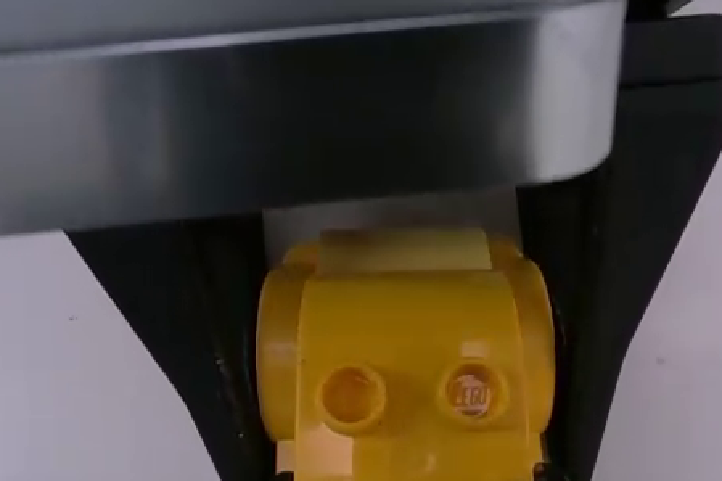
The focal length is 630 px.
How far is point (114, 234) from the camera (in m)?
0.086
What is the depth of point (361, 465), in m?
0.082
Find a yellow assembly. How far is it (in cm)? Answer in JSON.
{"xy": [404, 340], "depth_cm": 8.4}
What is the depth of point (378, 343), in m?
0.084
